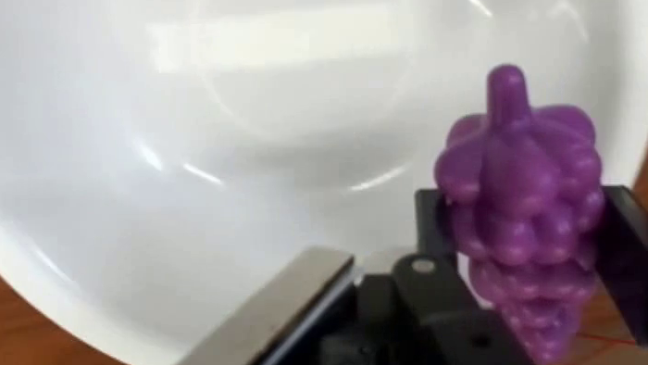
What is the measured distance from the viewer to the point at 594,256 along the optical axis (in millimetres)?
161

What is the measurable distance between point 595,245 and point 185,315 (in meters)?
0.13

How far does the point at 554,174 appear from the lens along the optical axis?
149 millimetres

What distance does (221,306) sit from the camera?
0.24 meters

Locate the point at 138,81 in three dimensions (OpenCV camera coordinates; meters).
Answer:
(-0.063, -0.035, 0.243)

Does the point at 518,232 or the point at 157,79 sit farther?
the point at 157,79

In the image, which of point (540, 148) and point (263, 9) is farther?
point (263, 9)

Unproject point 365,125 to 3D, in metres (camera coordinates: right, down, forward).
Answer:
(0.016, -0.022, 0.256)

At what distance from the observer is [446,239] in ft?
0.46

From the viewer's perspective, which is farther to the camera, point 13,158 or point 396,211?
point 396,211

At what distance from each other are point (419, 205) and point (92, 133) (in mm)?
123

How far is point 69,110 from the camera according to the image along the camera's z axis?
0.23 meters

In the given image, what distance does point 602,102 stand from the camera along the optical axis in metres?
0.20

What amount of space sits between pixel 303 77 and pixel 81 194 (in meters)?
0.08

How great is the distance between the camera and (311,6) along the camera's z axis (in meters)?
0.24

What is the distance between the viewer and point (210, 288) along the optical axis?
0.24m

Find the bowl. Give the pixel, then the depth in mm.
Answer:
[642, 6], 178 mm

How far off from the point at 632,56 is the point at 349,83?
0.339 feet
